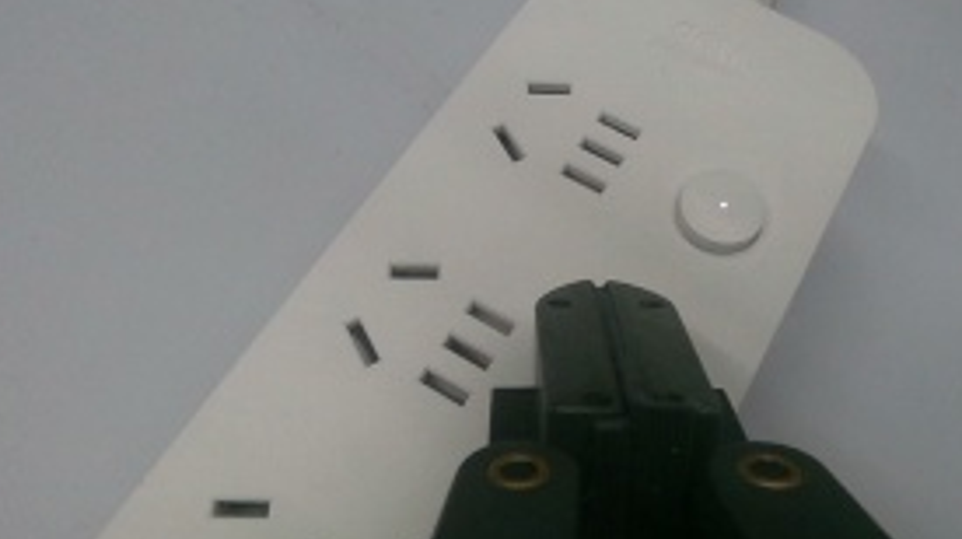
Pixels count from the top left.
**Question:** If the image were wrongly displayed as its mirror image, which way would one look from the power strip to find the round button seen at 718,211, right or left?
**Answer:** left

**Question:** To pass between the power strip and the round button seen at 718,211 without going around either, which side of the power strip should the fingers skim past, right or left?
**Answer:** right

